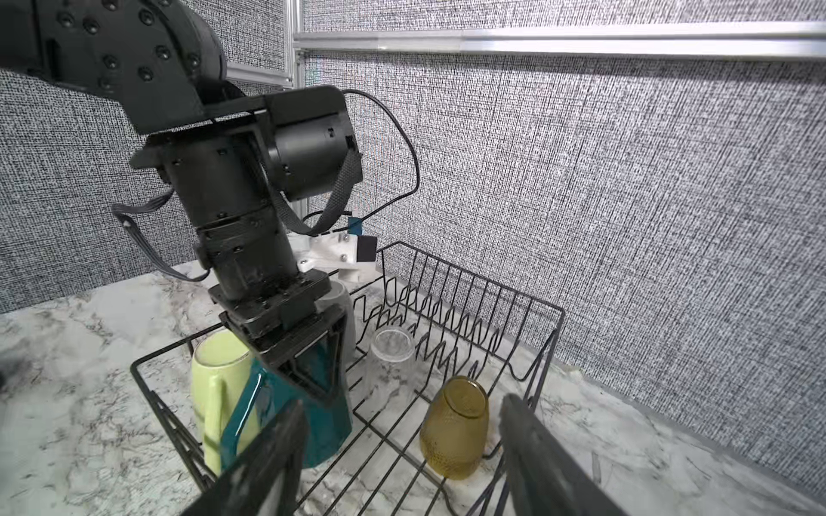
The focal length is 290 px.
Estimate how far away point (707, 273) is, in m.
0.381
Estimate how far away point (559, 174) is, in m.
0.469
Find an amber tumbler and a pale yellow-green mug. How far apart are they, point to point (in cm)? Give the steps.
Amber tumbler: at (454, 428), depth ≈ 30.0 cm
Pale yellow-green mug: at (222, 359), depth ≈ 29.3 cm
Gap in the image plane ≈ 24.7 cm
Depth gap = 30.0 - 29.3 = 0.7 cm
Distance = √(gap in the image plane² + depth gap²) = √(24.7² + 0.7²) = 24.7 cm
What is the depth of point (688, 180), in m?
0.375
